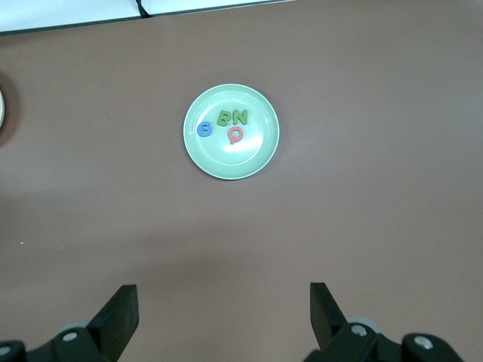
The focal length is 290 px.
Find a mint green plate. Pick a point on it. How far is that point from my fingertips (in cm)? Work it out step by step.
Where the fingertips would meet: pixel (224, 288), depth ≈ 16.4 cm
Mint green plate: pixel (230, 131), depth ≈ 62.2 cm
Forward = object depth − fingertip depth = 62.2 − 16.4 = 45.8 cm
Right of the fingertips ≈ -1.6 cm
Down from the fingertips ≈ -16.7 cm
Total distance = √(forward² + right² + down²) = √(45.8² + (-1.6)² + (-16.7)²) = 48.8 cm
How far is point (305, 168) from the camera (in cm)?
63.0
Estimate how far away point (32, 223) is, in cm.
62.1
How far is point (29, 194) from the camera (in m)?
0.621
